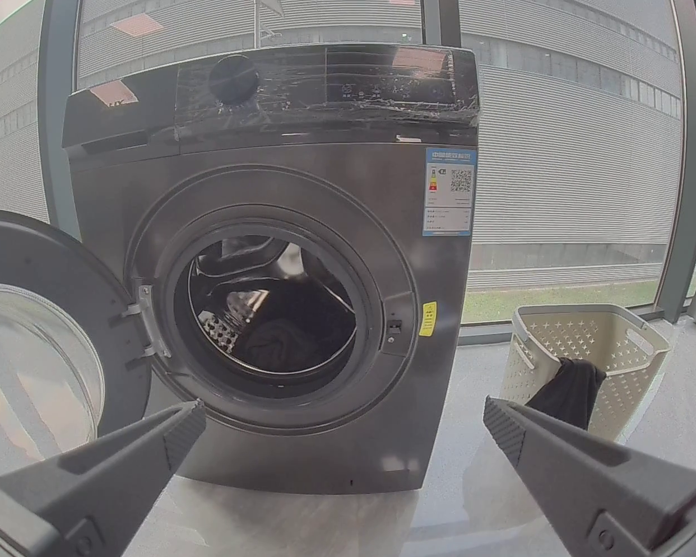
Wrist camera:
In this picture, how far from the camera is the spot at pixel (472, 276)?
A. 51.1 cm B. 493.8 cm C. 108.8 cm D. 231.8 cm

C

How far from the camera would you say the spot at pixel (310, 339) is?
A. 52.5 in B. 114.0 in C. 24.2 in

C

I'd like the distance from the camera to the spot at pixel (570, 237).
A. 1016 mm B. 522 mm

A

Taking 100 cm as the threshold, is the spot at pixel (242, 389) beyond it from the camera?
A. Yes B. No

B

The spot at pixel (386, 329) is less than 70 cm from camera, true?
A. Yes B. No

A

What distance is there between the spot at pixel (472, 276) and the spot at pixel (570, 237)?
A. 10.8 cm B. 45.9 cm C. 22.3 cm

B

